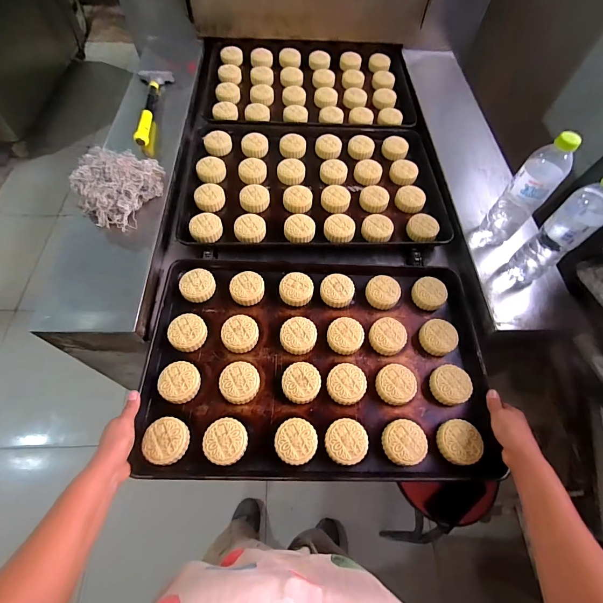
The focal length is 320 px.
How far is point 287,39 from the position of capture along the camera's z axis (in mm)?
1010

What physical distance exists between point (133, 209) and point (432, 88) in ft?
3.154

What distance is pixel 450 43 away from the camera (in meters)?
1.074

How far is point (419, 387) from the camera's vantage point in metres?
0.583

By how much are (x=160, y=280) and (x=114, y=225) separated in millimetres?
145

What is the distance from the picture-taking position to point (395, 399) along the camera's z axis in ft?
1.811

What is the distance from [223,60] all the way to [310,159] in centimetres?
49.5

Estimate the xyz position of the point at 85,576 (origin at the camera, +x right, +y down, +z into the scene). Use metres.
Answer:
(-0.582, 0.741, 0.872)

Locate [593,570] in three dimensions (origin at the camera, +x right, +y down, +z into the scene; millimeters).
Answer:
(297, 274, 330)

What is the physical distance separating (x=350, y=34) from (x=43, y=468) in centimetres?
196.3

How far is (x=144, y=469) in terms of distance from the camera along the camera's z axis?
0.477 metres

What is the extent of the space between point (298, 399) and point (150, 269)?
380mm

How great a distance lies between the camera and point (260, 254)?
2.379ft

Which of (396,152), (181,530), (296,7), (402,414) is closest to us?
(402,414)

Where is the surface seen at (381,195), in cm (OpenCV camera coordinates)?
(18.8, -24.9, 75.8)

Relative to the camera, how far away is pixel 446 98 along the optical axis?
39.83 inches

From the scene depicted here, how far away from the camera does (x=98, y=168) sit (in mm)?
672

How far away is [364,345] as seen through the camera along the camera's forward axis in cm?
61.9

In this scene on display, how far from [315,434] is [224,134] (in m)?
0.753

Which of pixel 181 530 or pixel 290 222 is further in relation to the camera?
pixel 181 530

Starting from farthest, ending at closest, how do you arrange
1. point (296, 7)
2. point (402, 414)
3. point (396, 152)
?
point (296, 7) > point (396, 152) > point (402, 414)

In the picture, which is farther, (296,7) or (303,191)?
(296,7)

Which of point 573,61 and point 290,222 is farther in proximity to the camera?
point 573,61
